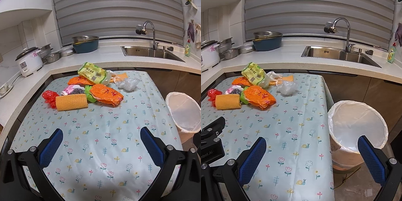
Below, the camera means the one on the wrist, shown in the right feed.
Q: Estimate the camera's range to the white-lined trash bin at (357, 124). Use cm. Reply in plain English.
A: The distance from the camera to the white-lined trash bin at (357, 124) is 48.5cm.
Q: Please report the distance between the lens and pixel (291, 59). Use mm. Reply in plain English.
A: In camera coordinates, pixel (291, 59) has a depth of 649mm.
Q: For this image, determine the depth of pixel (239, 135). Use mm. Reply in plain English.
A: Along the camera's viewing axis, pixel (239, 135) is 301mm out.
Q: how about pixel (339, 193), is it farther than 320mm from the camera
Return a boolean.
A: true
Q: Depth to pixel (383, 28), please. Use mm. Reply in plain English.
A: The estimated depth of pixel (383, 28) from the camera is 800mm.
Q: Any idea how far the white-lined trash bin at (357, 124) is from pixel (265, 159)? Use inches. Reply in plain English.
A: Going straight from the white-lined trash bin at (357, 124) to pixel (265, 159) covers 17.1in.
